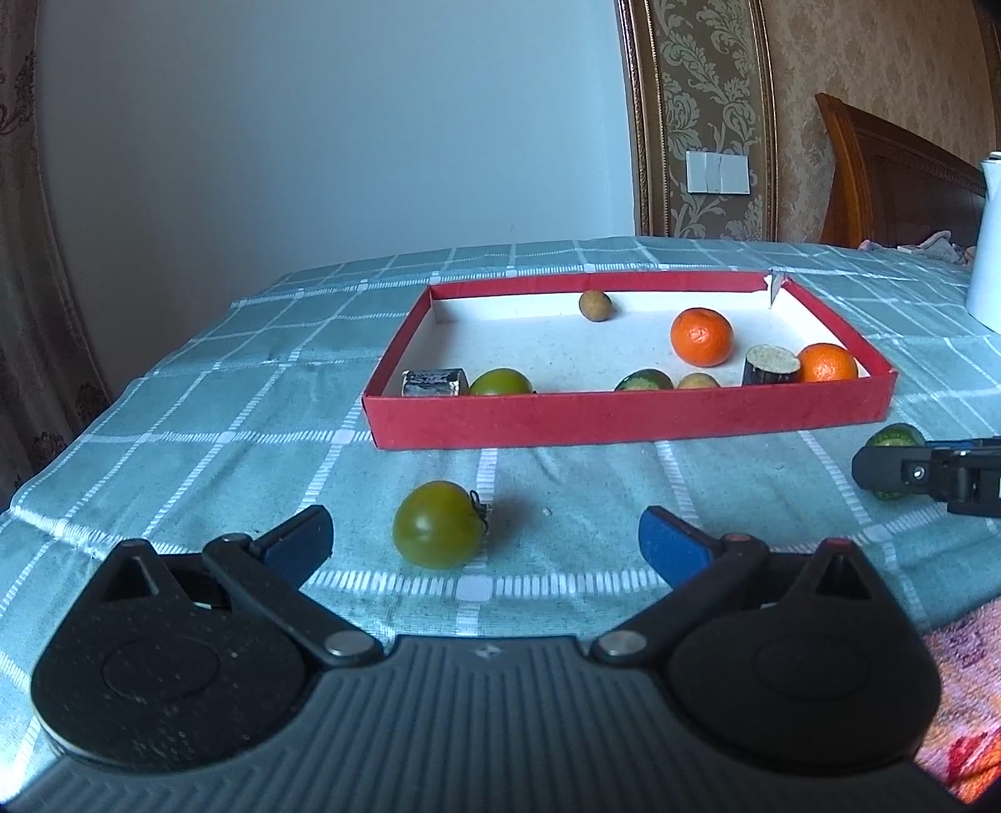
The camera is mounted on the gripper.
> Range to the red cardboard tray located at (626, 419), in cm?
22.1 centimetres
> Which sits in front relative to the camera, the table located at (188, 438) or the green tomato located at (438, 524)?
The green tomato
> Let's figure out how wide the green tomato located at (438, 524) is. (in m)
0.034 metres
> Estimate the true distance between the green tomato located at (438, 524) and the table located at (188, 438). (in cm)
22.4 centimetres
